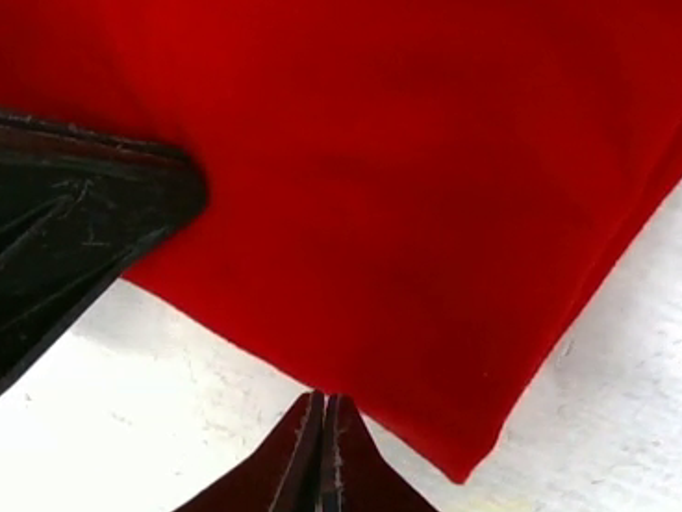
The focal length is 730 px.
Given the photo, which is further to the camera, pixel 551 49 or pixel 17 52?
pixel 17 52

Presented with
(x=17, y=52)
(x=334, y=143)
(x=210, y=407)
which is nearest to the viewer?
(x=334, y=143)

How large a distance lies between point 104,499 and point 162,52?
0.508ft

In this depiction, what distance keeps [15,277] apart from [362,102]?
85 millimetres

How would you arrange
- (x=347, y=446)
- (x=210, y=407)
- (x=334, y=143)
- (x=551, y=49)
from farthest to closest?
1. (x=210, y=407)
2. (x=334, y=143)
3. (x=551, y=49)
4. (x=347, y=446)

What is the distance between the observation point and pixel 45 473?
0.826 feet

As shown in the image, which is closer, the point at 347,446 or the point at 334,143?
the point at 347,446

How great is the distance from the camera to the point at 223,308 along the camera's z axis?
19.3cm

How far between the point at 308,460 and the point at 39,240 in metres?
0.088

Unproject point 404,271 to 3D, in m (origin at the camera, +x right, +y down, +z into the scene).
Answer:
(0.015, 0.004, 0.169)

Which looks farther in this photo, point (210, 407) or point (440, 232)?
point (210, 407)

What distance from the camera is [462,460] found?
0.172 meters

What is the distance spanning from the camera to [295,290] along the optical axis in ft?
0.595

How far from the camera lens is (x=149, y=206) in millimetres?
177

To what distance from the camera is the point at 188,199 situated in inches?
7.22

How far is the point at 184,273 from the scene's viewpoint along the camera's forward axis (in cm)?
19.5

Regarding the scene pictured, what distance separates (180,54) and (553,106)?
0.085 meters

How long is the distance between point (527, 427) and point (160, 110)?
0.400 feet

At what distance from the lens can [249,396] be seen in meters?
0.211

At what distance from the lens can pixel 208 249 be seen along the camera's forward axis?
7.47 inches

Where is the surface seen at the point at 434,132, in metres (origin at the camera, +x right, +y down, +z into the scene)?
(0.020, -0.026, 0.158)

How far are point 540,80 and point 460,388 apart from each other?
71 mm

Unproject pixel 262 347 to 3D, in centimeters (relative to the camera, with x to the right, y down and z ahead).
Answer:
(-2.1, 2.4, 19.2)
